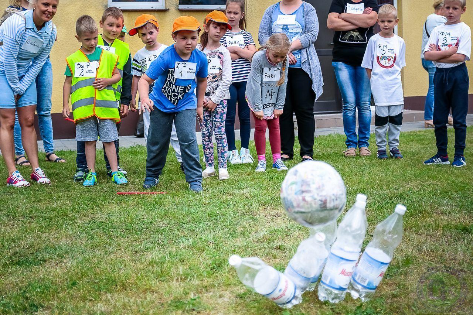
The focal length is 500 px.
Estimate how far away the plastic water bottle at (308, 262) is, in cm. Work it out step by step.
Edge pixels: (323, 233), (296, 285)
Actual span ≈ 26.2 cm
Span in the image = √((323 − 296)² + (285 − 233)²) = 59 px
Depth = focal length × actual span ÷ span in the image = 500 × 26.2 ÷ 59 = 222.0 cm
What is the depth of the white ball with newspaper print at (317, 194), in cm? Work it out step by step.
Edge pixels: (313, 160), (313, 227)
Actual span ≈ 28.1 cm
Span in the image = 227 − 160 = 67 px
Depth = focal length × actual span ÷ span in the image = 500 × 28.1 ÷ 67 = 209.7 cm
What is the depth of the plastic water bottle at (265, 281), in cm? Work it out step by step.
Edge pixels: (230, 257), (300, 302)
Actual span ≈ 36.0 cm
Span in the image = √((300 − 230)² + (302 − 257)²) = 83 px
Depth = focal length × actual span ÷ span in the image = 500 × 36.0 ÷ 83 = 216.9 cm
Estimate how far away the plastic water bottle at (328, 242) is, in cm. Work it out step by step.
Edge pixels: (316, 226), (313, 290)
Actual span ≈ 32.0 cm
Span in the image = √((316 − 313)² + (290 − 226)²) = 64 px
Depth = focal length × actual span ÷ span in the image = 500 × 32.0 ÷ 64 = 250.0 cm
